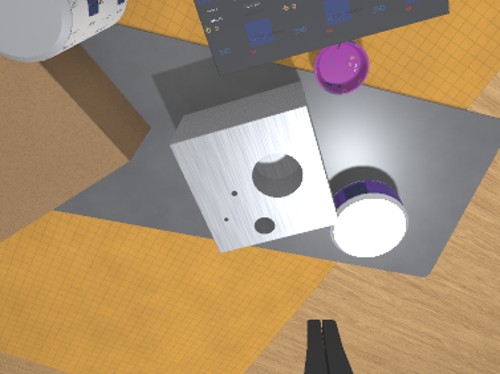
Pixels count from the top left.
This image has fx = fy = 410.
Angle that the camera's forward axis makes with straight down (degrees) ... 31 degrees
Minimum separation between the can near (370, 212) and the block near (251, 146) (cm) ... 0.8 centimeters
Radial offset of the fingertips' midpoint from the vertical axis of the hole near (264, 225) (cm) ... 13.1 centimeters
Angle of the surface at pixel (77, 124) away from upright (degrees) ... 90 degrees
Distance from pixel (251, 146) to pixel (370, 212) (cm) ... 15.5 centimeters
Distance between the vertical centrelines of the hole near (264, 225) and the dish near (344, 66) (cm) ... 15.4 centimeters
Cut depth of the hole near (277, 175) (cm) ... 3.4 centimeters
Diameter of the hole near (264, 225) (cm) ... 2.0 centimeters
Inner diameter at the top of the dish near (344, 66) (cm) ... 4.8 centimeters
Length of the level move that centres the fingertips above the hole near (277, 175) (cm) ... 7.6 centimeters
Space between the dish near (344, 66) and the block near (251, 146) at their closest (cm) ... 1.4 centimeters
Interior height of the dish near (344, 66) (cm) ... 1.0 centimeters
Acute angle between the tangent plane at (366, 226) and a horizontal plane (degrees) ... 0 degrees
